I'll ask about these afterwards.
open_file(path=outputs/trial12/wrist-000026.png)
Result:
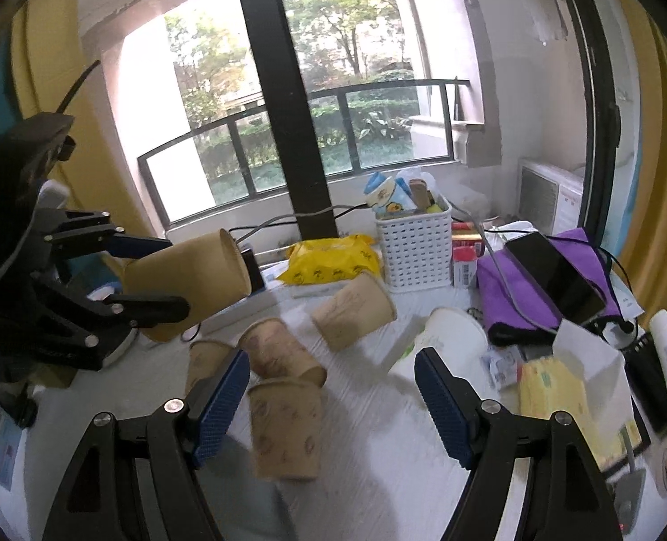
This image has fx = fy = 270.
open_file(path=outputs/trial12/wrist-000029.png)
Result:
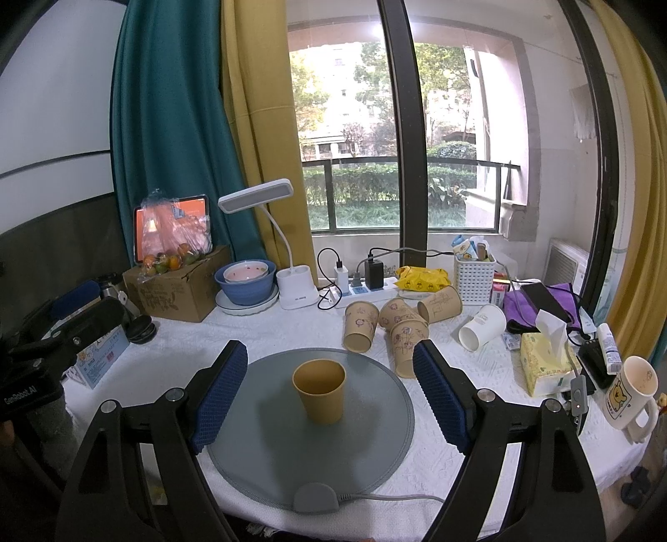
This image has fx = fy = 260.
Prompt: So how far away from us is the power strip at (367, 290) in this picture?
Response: ~62.8 centimetres

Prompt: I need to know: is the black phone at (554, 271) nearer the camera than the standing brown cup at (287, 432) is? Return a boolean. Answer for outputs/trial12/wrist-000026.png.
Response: false

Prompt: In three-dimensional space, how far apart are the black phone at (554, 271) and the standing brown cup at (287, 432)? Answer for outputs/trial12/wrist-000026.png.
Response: ~36.2 centimetres

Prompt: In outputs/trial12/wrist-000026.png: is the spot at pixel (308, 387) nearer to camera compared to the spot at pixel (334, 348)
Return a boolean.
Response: true

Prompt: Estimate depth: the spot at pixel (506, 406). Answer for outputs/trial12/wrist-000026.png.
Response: ~19.8 centimetres

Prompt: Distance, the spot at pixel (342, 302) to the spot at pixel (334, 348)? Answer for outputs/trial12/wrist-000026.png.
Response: ~5.3 centimetres

